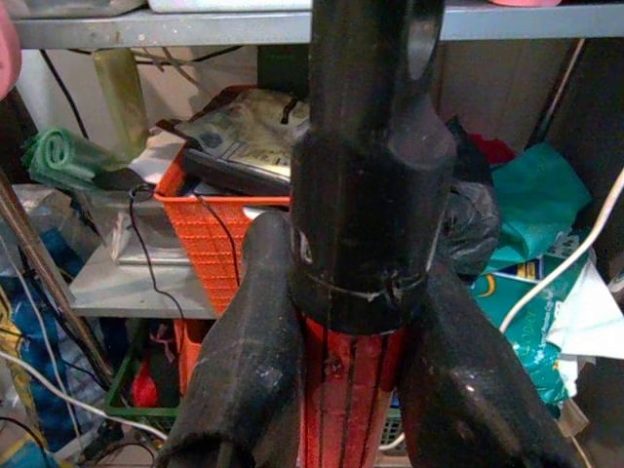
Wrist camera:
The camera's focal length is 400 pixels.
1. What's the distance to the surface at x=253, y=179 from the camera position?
about 0.443 m
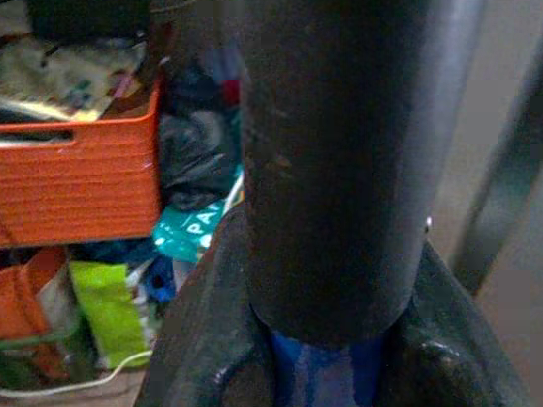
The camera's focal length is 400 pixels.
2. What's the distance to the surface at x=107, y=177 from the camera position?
about 0.532 m
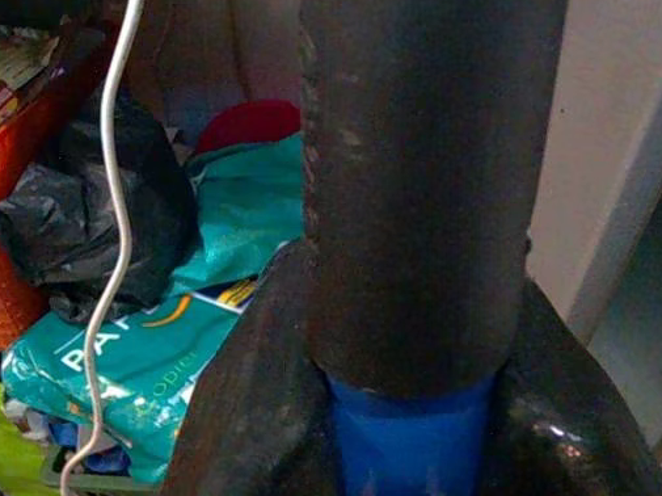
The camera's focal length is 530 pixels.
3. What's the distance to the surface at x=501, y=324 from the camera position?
about 0.056 m
